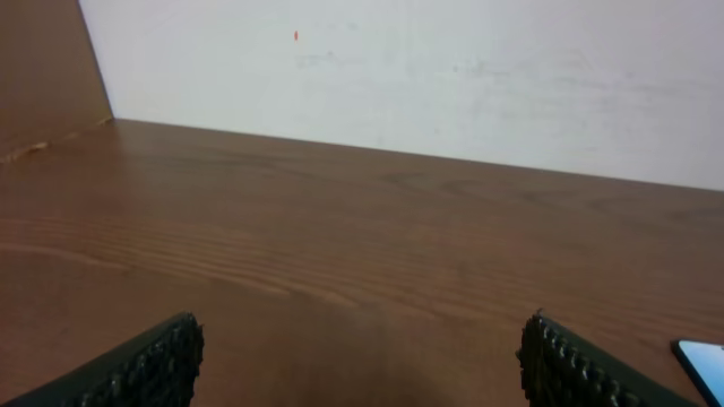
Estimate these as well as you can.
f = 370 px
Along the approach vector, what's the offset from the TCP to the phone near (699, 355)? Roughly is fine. 5 in from the fingertips.
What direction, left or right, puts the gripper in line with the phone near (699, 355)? The phone near (699, 355)? right.
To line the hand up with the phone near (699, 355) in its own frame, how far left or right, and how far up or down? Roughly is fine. The gripper should go 11 in to the right and 7 in down.
